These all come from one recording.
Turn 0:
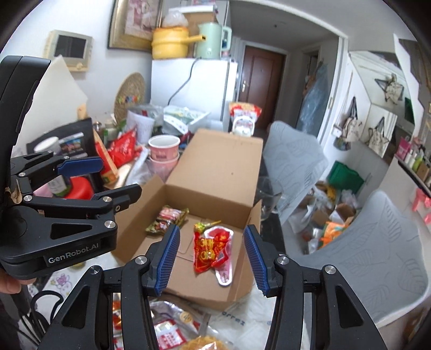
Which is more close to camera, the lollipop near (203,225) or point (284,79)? lollipop near (203,225)
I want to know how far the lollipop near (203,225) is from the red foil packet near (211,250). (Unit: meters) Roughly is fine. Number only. 0.08
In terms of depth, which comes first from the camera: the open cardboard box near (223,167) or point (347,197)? open cardboard box near (223,167)
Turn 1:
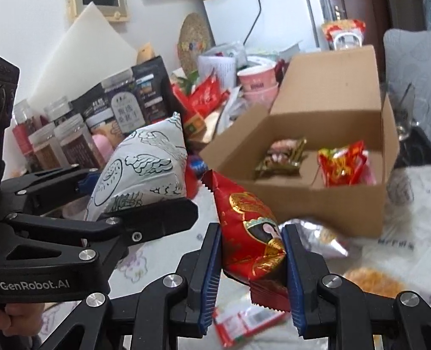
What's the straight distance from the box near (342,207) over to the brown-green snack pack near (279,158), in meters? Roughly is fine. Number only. 0.20
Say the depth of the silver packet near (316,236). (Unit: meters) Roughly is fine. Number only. 0.27
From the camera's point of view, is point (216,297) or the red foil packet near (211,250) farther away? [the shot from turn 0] red foil packet near (211,250)
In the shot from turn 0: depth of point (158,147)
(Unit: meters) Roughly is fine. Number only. 0.40
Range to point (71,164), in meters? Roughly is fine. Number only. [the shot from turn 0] 0.12
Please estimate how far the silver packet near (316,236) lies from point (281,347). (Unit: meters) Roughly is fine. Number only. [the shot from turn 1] 0.13
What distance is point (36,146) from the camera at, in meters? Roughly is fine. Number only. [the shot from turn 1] 0.38
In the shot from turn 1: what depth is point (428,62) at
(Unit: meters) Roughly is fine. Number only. 0.49
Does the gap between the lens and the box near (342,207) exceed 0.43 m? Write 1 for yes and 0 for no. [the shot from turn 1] 0
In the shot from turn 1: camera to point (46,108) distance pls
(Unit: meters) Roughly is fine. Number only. 0.42
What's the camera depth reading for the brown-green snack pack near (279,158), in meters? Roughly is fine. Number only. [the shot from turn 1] 0.46
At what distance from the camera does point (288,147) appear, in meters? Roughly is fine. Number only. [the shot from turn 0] 0.68
